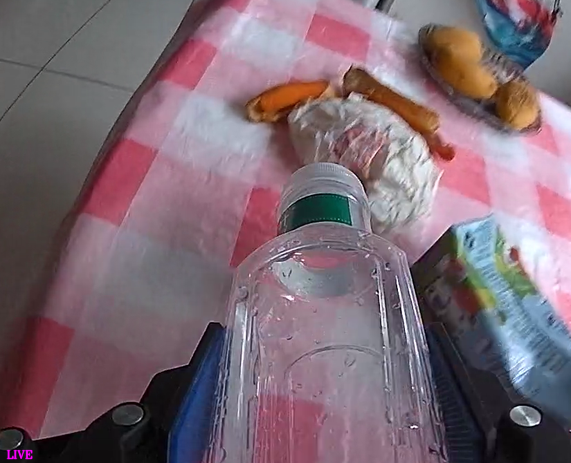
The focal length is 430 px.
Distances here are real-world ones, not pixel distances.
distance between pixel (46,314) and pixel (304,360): 0.129 metres
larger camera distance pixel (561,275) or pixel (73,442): pixel (561,275)
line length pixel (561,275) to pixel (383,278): 0.249 metres
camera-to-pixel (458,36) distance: 0.361 metres
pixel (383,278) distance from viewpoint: 0.112 metres
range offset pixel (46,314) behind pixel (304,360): 0.066 metres
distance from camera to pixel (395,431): 0.083 metres
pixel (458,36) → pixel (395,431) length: 0.391 metres
